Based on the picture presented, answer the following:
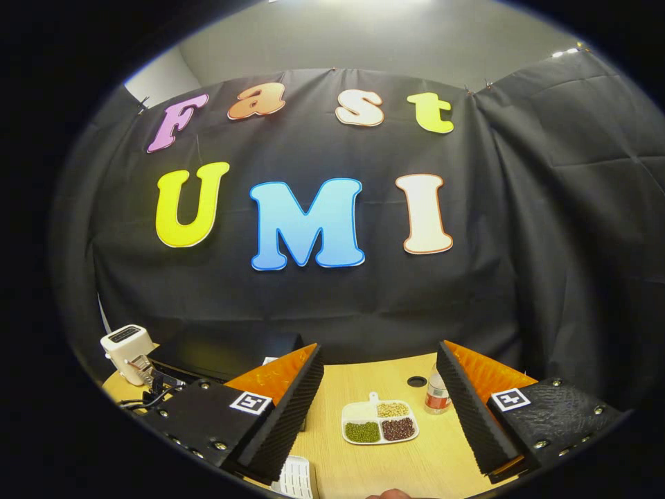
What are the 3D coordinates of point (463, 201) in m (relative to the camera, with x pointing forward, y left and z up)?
(0.615, -0.415, 0.183)

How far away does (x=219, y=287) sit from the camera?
606 millimetres

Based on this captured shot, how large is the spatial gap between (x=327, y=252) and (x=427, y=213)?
0.321 m

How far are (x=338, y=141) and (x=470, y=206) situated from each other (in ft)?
1.605

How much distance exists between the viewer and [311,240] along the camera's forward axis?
0.604 m

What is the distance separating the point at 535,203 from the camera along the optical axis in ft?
1.597

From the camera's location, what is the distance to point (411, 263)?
0.608 meters

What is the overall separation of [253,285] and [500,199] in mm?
863

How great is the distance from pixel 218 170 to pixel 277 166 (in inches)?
7.98

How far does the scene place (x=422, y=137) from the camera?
631 mm

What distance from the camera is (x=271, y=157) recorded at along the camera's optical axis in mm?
611

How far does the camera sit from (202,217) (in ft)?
1.965

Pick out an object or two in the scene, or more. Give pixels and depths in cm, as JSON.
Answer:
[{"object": "bottle", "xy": [438, 398], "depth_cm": 30.5}]

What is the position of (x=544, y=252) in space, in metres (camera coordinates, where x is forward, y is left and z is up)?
(0.462, -0.655, -0.007)

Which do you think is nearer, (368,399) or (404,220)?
(368,399)

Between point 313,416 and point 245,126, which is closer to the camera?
point 313,416

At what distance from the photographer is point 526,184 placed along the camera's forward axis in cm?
51.0
